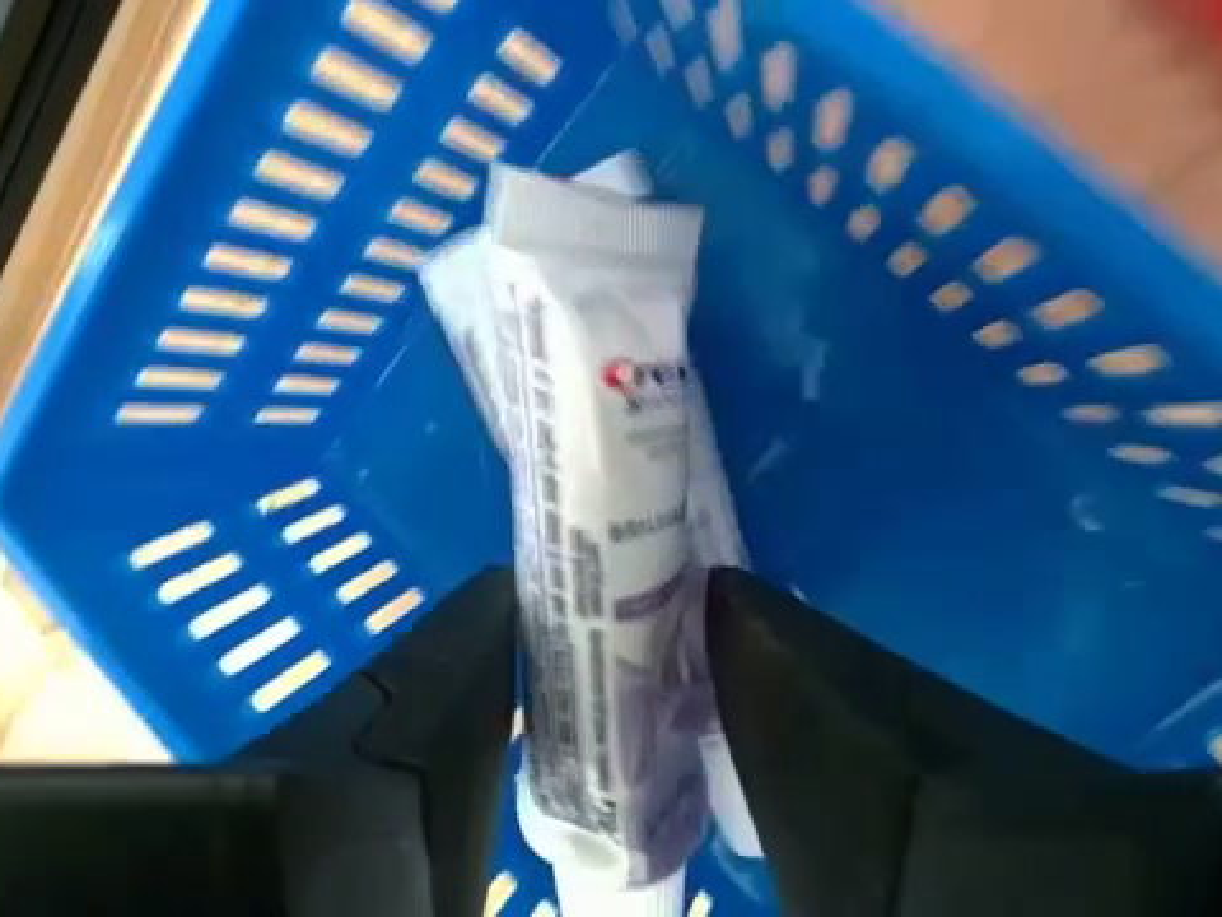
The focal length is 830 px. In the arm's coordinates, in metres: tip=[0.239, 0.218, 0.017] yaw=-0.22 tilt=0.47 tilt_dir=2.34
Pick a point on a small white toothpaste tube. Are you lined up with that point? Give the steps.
Small white toothpaste tube: at (594, 253)
Going straight down, the gripper lands at: (617, 609)
Error right in the picture: about 0.004 m
Error up in the picture: about 0.044 m
Picture right, in the arm's axes = (cos(yaw), sin(yaw)) = (cos(-0.22), sin(-0.22)) = (0.976, -0.218)
Picture up, in the arm's axes = (-sin(yaw), cos(yaw)) = (0.218, 0.976)
Move = error right * picture right + error up * picture up = 0.004 * (0.976, -0.218) + 0.044 * (0.218, 0.976) = (0.013, 0.042) m
Target = tip + move = (0.239, 0.218) + (0.013, 0.042) = (0.252, 0.260) m
Length of the move = sqrt(0.013^2 + 0.042^2) = 0.044 m
Lined up (within 0.02 m)? 0.044 >= 0.02, so no
